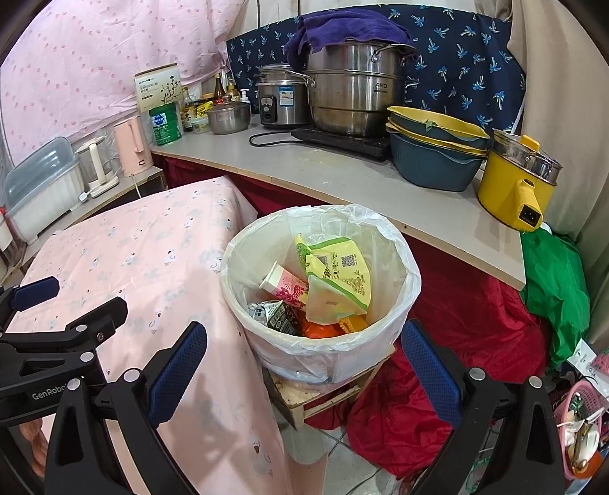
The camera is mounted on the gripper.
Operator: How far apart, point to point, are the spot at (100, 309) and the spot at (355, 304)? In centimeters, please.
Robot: 26.4
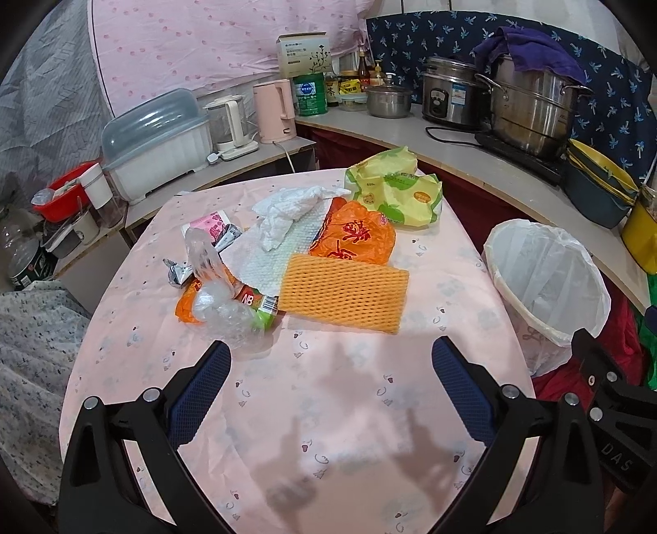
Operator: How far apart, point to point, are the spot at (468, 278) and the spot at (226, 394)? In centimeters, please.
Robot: 32.9
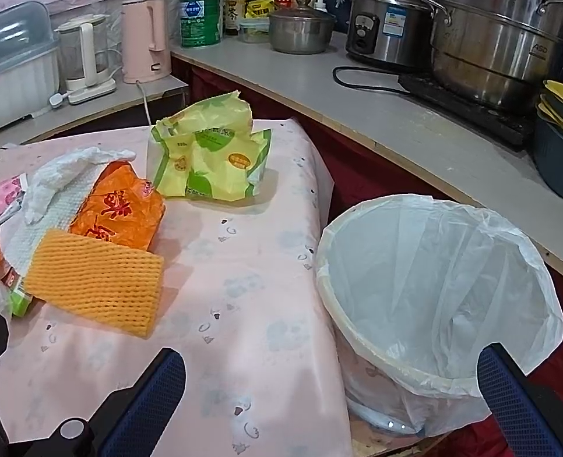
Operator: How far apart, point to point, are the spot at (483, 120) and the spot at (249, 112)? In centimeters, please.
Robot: 40.6
